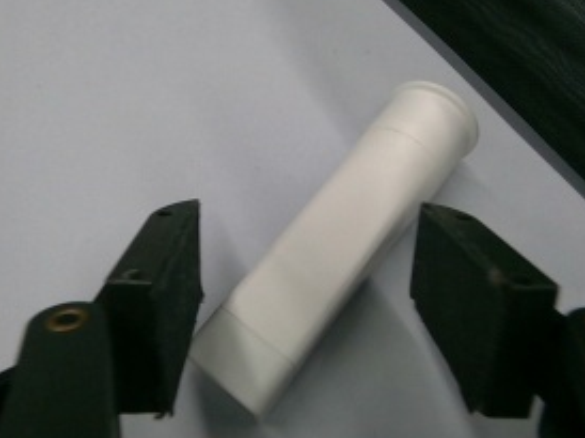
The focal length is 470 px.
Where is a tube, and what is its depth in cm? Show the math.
Position in the image: (344, 233)
Edges: (220, 386), (451, 92)
Apparent size = sqrt((451 - 220)^2 + (386 - 92)^2) = 374 px
Physical size: about 8.8 cm
Depth = focal length * physical size / apparent size = 470 * 8.8 / 374 = 11.1 cm
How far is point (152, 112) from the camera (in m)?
0.15
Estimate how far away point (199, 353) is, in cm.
8.9
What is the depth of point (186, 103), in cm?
15.2
